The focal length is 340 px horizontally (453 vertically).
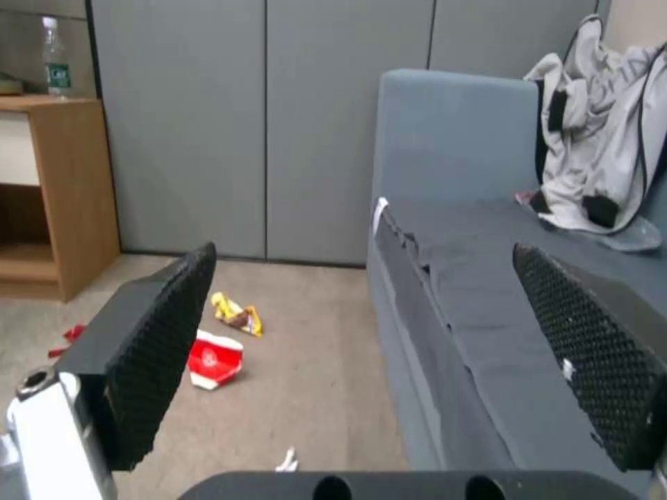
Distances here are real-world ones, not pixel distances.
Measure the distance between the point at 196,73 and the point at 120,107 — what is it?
0.977ft

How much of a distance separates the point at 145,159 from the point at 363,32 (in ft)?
2.853

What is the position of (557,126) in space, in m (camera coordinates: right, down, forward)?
(0.672, -0.275, 1.011)

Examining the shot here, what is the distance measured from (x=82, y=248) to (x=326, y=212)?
0.838 metres

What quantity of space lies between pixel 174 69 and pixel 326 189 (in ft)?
2.038

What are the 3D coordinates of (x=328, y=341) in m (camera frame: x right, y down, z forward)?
(-0.016, 0.206, 0.995)

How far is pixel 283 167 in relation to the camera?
128.9 cm

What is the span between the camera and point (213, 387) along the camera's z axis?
80.3 cm

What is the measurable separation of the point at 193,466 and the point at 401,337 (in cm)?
43.1

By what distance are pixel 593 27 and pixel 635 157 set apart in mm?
476

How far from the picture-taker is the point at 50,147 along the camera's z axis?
92.7 centimetres

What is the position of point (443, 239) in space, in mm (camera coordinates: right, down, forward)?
(221, -12, 685)

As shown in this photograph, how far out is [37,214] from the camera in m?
1.300

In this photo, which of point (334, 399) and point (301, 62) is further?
point (301, 62)

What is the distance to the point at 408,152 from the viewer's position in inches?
42.44

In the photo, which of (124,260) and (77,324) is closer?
(77,324)

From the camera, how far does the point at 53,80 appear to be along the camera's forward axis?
3.476ft

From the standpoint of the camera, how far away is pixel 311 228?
1370 mm

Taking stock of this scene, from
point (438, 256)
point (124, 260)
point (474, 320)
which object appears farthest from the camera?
point (124, 260)

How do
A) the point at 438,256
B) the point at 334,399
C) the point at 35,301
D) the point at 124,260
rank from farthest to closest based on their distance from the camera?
the point at 124,260, the point at 35,301, the point at 334,399, the point at 438,256

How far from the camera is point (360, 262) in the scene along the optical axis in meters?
1.414

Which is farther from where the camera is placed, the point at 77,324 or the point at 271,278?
the point at 271,278

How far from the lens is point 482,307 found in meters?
0.467
